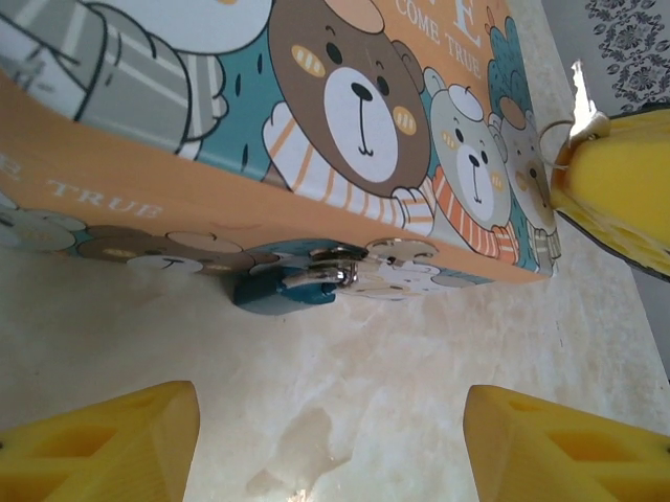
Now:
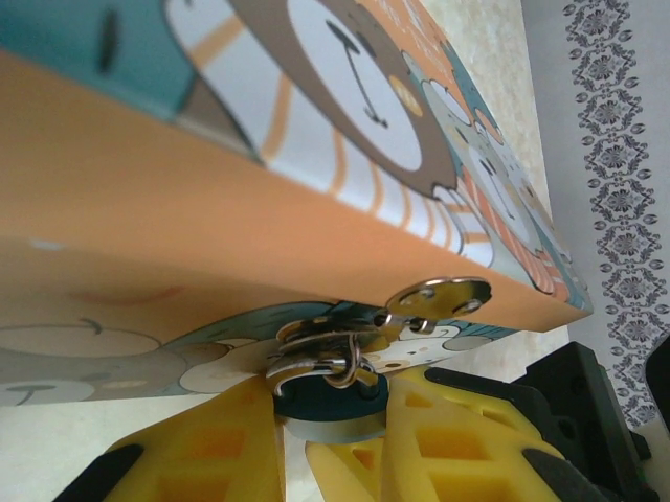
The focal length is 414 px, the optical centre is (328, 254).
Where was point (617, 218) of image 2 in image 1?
hidden
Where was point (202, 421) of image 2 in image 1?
on the gripper
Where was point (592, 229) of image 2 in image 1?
hidden
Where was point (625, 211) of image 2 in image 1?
hidden
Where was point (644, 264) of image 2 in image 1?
out of view
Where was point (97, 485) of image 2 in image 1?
on the gripper
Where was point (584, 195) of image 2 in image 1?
hidden
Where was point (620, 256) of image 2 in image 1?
out of view
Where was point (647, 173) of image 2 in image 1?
out of view
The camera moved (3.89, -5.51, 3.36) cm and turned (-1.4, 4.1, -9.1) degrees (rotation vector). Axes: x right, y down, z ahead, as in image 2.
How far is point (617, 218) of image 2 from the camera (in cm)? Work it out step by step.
In image 1: hidden, so can't triangulate
Depth by eye: about 55.2 cm
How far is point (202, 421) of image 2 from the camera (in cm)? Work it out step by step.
In image 1: it moves with the camera, so can't triangulate
Depth by eye: about 7.2 cm
